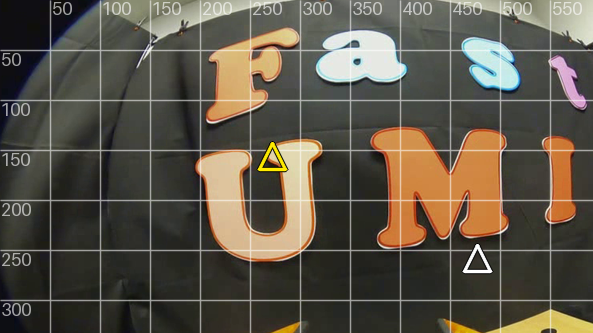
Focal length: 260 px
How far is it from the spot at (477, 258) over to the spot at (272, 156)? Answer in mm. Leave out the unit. 619
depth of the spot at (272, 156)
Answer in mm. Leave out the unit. 653
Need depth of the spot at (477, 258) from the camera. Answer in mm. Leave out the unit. 491
